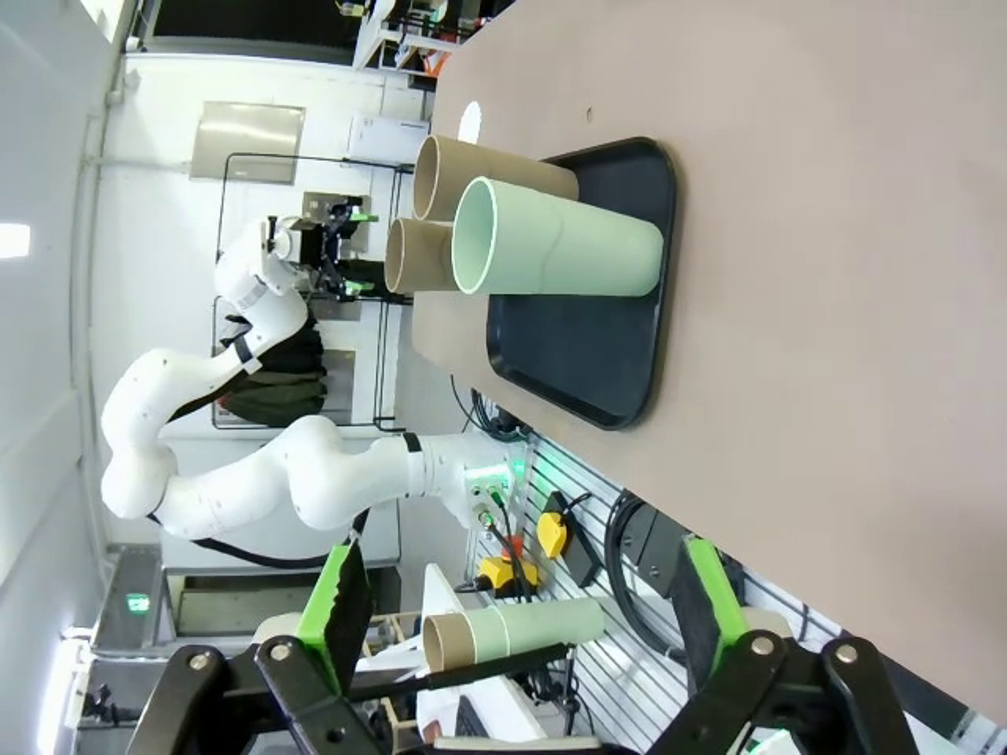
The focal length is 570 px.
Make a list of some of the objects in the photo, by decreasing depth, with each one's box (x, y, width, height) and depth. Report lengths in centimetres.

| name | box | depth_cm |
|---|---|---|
| light green cup | [497, 598, 107, 56] | 72.4 |
| light green cup | [463, 606, 47, 56] | 69.2 |
| brown cardboard cup | [422, 613, 53, 59] | 67.2 |
| brown cardboard cup | [384, 219, 74, 74] | 60.6 |
| black tray | [486, 137, 191, 292] | 55.1 |
| brown cardboard cup | [414, 135, 165, 87] | 48.9 |
| light green cup | [452, 178, 212, 119] | 37.6 |

